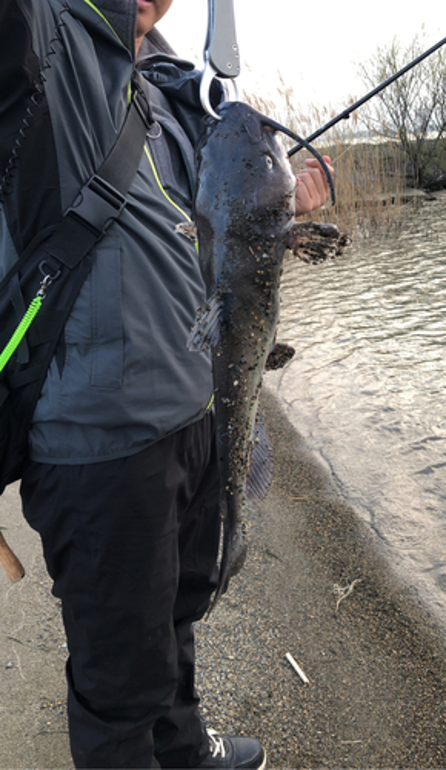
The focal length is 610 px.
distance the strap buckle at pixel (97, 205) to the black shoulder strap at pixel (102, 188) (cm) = 2.9
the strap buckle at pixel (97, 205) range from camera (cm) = 87.6
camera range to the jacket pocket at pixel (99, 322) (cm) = 89.3
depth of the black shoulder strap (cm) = 88.4
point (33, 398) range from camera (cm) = 88.7
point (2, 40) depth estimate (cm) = 80.3
